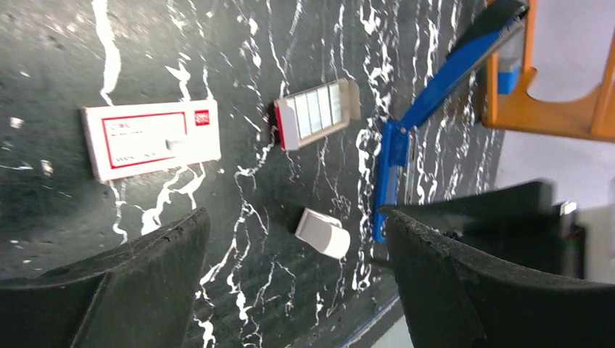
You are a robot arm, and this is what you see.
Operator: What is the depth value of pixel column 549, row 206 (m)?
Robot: 0.185 m
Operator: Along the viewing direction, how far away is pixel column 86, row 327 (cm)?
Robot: 6.4 cm
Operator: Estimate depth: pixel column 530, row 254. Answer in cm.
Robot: 19.4 cm
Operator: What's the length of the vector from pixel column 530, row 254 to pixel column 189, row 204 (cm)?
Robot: 22.2 cm
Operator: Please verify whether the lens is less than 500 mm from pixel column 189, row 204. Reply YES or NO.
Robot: YES
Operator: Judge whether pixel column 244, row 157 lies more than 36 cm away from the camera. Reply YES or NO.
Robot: NO
